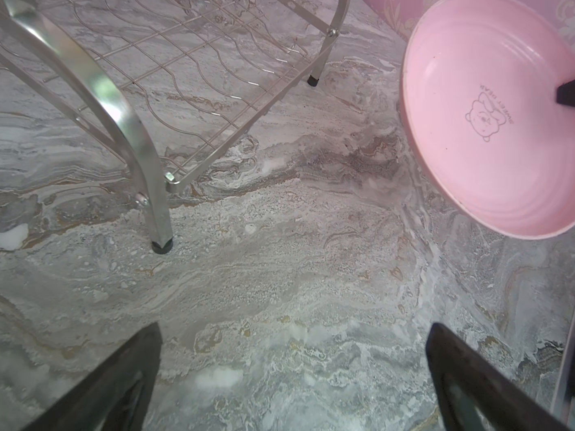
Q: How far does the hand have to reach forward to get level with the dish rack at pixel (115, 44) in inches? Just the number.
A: 12.1
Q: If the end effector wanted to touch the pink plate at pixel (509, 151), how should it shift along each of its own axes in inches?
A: right by 7.7, up by 0.0, forward by 6.5
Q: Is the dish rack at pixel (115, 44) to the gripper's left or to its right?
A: left
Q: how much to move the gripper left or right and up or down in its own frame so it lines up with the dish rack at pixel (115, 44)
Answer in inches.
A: left by 8.3, up by 3.1
